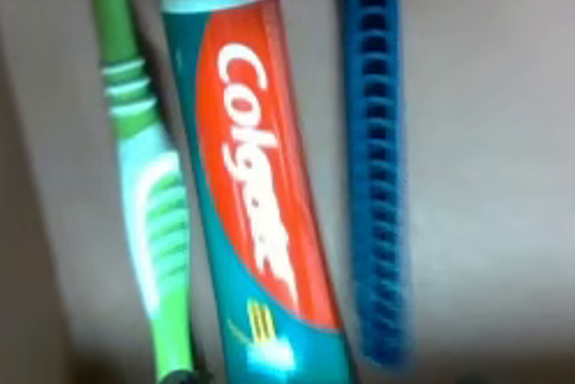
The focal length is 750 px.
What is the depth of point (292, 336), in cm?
16.3
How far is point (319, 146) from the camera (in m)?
0.159
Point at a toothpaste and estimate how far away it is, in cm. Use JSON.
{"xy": [289, 366], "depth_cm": 16.6}
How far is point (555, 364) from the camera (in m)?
0.185
